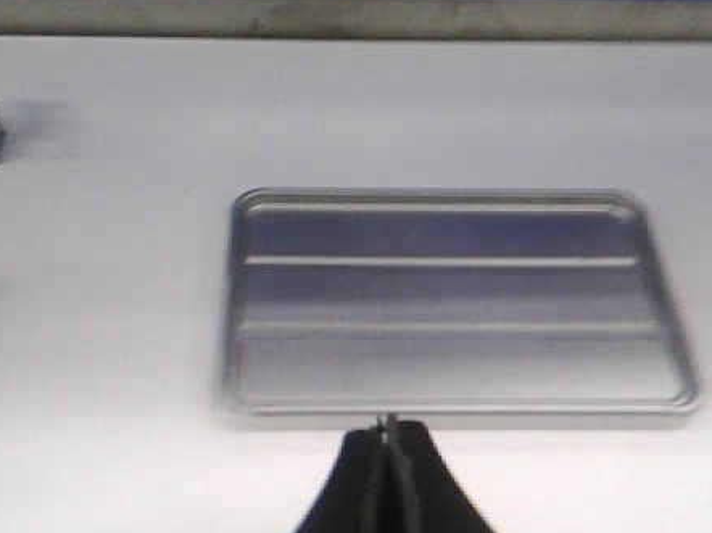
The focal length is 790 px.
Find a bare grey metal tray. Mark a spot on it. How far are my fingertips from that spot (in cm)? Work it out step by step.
Where the fingertips would meet: pixel (392, 487), depth: about 11.7 cm
Bare grey metal tray: pixel (421, 303), depth: about 42.0 cm
Ahead = object depth - fingertip depth = 42.0 - 11.7 = 30.3 cm
Right of the fingertips: about 2.3 cm
Down from the fingertips: about -1.4 cm
Straight-line distance = sqrt(ahead^2 + right^2 + down^2) = sqrt(30.3^2 + 2.3^2 + (-1.4)^2) = 30.4 cm
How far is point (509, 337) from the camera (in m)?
0.409
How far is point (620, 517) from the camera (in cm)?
35.4
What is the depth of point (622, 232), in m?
0.454
